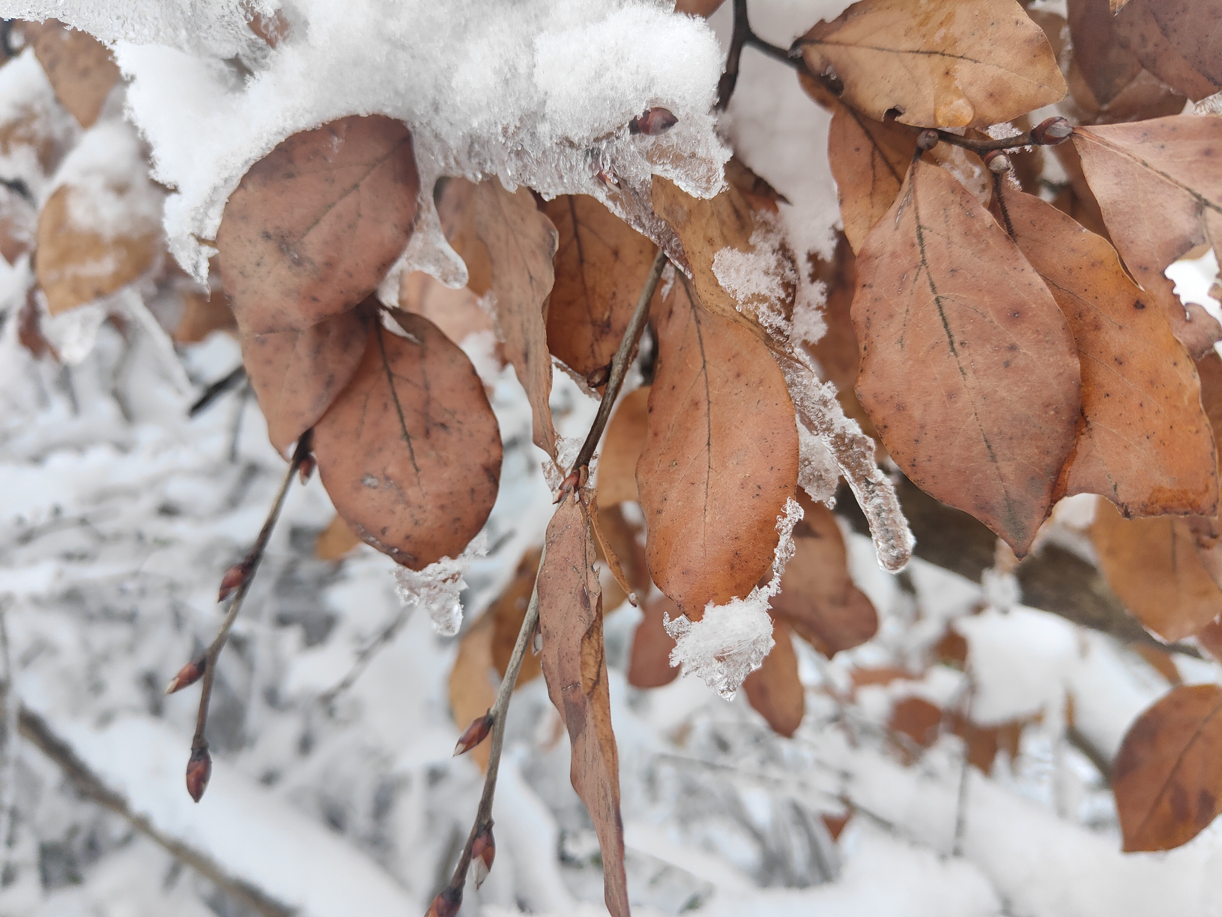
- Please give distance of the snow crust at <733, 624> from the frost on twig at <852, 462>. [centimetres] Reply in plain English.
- From the snow crust at <733, 624> to the frost on twig at <852, 462> it is 2.9 cm.
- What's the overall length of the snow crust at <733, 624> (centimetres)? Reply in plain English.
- Tip to tip, the snow crust at <733, 624> measures about 2.6 cm.
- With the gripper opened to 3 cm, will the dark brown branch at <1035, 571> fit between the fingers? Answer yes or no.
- yes
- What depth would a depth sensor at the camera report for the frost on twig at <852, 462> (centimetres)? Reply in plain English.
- The camera sees the frost on twig at <852, 462> at a depth of 10.6 cm.
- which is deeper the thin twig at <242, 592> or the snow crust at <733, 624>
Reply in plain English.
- For the thin twig at <242, 592> versus the snow crust at <733, 624>, the deeper object is the thin twig.
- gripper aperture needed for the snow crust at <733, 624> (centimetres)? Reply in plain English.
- For the snow crust at <733, 624>, the width is 1.5 cm.
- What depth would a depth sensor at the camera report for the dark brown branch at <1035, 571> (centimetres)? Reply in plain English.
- The dark brown branch at <1035, 571> sits 21.7 cm from the camera.
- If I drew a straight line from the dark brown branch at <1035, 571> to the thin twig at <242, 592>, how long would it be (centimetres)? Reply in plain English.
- The actual distance between the dark brown branch at <1035, 571> and the thin twig at <242, 592> is close to 20.9 cm.
